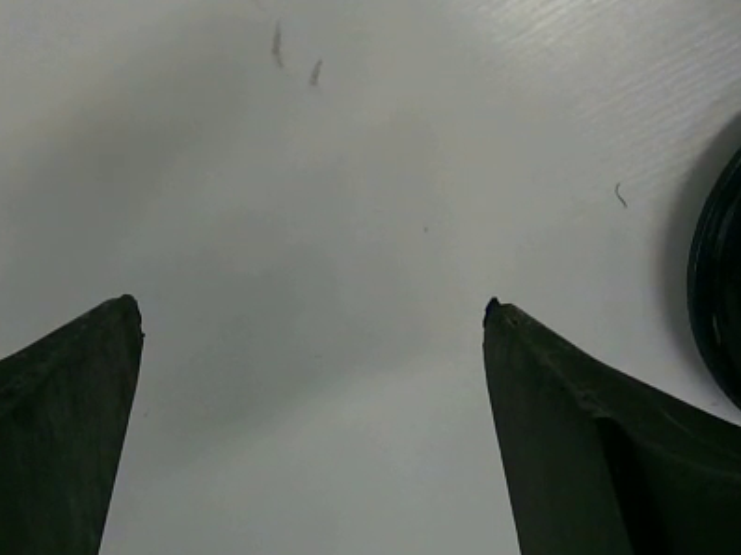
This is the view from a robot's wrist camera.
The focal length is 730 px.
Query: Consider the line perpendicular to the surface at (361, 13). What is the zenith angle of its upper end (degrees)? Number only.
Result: 0
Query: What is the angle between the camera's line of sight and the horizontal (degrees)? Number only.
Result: 70
